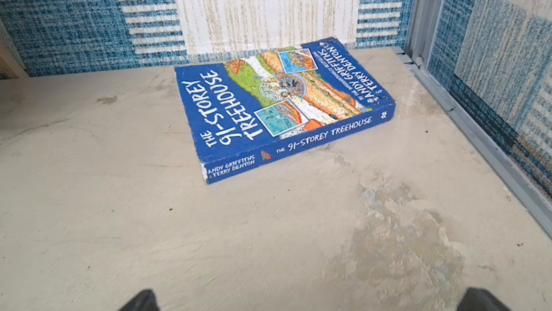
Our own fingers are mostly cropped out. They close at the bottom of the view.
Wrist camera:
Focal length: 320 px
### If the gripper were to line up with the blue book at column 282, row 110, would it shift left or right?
Left.

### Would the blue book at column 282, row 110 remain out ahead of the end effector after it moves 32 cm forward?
No.

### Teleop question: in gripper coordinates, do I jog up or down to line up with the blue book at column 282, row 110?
Down.

